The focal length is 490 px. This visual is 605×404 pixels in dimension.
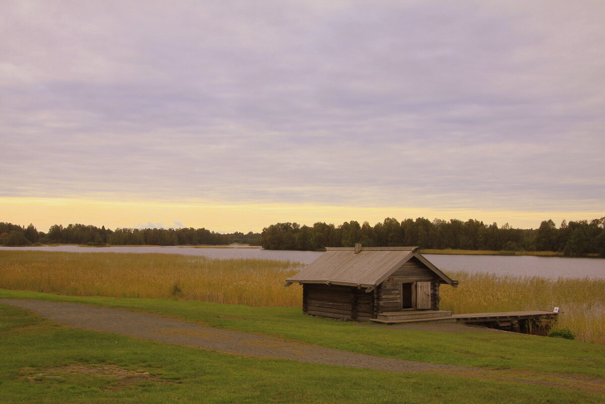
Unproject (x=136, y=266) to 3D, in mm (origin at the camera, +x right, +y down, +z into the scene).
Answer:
(-14180, 5487, 42156)

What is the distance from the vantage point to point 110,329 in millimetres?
15812

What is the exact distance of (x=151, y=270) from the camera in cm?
3859

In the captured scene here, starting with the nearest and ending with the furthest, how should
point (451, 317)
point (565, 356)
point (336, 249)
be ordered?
point (565, 356), point (451, 317), point (336, 249)

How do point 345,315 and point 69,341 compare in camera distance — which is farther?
point 345,315

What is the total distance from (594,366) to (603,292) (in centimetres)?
2282

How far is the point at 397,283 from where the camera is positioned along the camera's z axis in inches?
821

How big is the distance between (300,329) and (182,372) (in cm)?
725

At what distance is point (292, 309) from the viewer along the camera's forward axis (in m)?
25.2

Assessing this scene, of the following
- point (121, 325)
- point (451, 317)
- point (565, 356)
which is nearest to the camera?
point (565, 356)

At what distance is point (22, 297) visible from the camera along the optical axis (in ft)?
78.2

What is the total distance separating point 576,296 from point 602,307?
5.57 feet

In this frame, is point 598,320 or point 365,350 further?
point 598,320

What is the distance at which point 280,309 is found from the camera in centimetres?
2497

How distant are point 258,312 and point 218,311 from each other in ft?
6.80

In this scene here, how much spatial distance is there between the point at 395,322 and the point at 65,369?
12765 millimetres

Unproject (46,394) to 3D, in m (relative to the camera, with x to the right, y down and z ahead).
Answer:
(-4.56, 3.42, 8.80)

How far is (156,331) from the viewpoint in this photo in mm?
15891

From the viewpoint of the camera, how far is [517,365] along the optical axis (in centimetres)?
1205

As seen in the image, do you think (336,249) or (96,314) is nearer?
(96,314)

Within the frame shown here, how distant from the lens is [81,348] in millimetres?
13039

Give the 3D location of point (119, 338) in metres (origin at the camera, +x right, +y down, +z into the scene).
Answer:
(-5.26, 3.93, 14.23)

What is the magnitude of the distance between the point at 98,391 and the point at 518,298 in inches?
951
